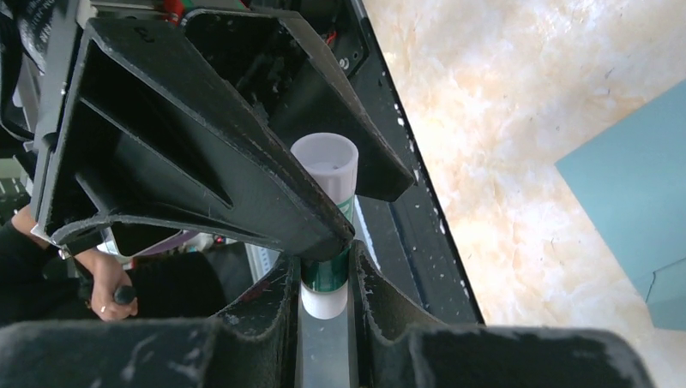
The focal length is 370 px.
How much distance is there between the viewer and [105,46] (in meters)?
0.08

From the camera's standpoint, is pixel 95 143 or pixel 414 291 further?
pixel 414 291

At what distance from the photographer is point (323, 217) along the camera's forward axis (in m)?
0.09

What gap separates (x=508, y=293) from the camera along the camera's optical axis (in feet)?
1.07

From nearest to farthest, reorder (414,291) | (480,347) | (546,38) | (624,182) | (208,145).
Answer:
(480,347) → (208,145) → (624,182) → (546,38) → (414,291)

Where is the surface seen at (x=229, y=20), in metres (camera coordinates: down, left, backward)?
(-0.057, 0.037, -0.121)

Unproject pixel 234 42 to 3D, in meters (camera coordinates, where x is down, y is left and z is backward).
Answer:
(-0.054, 0.039, -0.132)

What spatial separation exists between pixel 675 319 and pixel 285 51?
0.918 feet

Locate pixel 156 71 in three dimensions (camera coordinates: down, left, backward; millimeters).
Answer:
(-29, 43, -85)

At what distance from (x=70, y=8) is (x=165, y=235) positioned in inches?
5.73

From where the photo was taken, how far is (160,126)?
10.4 centimetres

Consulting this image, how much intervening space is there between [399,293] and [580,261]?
0.807 ft

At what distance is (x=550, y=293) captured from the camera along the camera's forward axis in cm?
29.5

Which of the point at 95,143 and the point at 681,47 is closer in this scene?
the point at 95,143

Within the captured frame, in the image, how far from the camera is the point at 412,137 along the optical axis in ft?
1.33

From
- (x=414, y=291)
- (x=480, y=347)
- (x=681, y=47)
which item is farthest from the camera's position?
(x=414, y=291)

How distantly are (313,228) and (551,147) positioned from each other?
0.841 ft

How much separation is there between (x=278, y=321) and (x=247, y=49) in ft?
0.35

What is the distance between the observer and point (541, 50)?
0.28 metres

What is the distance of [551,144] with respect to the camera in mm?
283

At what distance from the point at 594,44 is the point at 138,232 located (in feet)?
1.03

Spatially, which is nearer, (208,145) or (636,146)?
(208,145)

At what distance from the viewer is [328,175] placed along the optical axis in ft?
0.34
